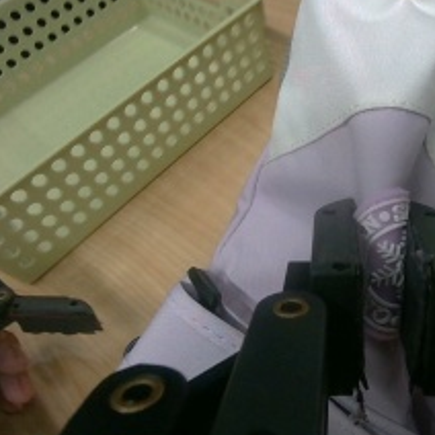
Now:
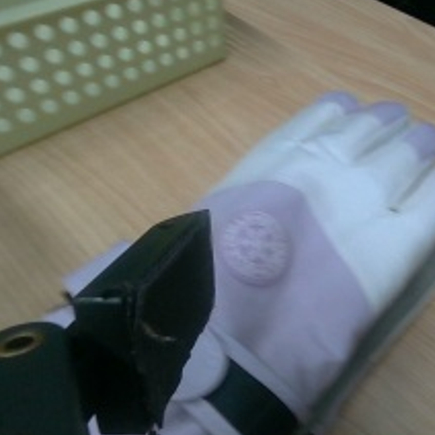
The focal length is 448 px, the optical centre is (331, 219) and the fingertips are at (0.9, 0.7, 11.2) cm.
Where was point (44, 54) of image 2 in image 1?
[133, 126]
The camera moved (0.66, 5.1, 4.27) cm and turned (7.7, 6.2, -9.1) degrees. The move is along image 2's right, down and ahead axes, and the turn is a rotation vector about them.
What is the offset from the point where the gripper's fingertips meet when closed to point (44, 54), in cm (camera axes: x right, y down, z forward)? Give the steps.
Same point in image 1: (133, 126)
Lens distortion: small
Without the rotation = (133, 126) rotated by (-7.7, -6.2, 9.1) degrees = (91, 149)
Parallax in y = 149 − 54 = 95 px
Pixels from centre = 149 − 219 = -70 px
Depth = (focal length × move down − pixels from centre × move ahead) ÷ parallax = (448 × 5.1 − (-70) × 4.27) ÷ 95 = (2284.8 − (-298.9)) ÷ 95 = 2583.7 ÷ 95 = 27.2 cm
Right of the camera ≈ -17.7 cm
Down from the camera ≈ -10.1 cm
From the fingertips = (right, down, depth) − fingertips = (-17.7, -10.1, 27.2) − (0.9, 0.7, 11.2) = (-18.6, -10.8, 16.0) cm
Between the fingers? no
